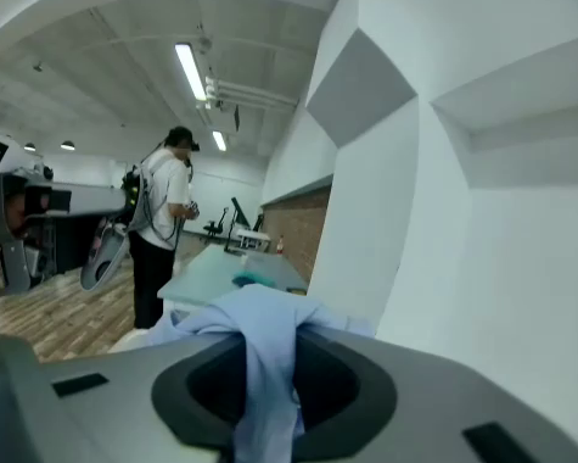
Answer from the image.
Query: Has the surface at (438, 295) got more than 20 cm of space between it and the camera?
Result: Yep
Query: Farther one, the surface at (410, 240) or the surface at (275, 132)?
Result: That would be the surface at (275, 132).
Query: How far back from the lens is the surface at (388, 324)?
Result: About 31.1 cm from the camera.
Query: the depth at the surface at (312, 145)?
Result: It's roughly 122.6 cm from the lens.
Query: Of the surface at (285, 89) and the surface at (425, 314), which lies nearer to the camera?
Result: Looks like the surface at (425, 314).
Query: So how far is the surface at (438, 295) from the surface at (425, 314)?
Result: Around 5.2 cm.
